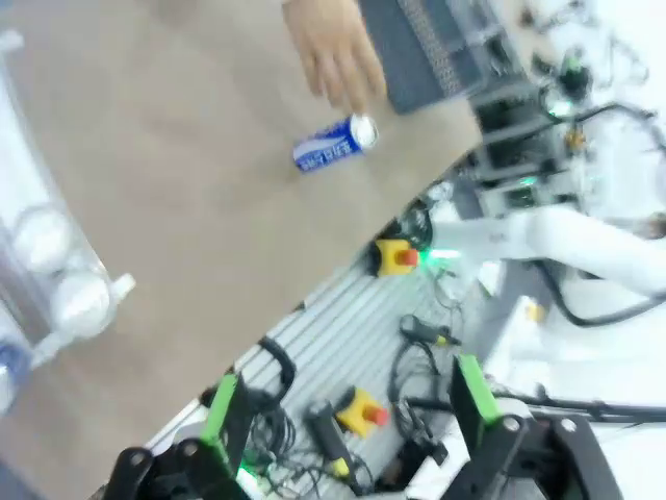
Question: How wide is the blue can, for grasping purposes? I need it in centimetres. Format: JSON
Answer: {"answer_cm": 4.9}

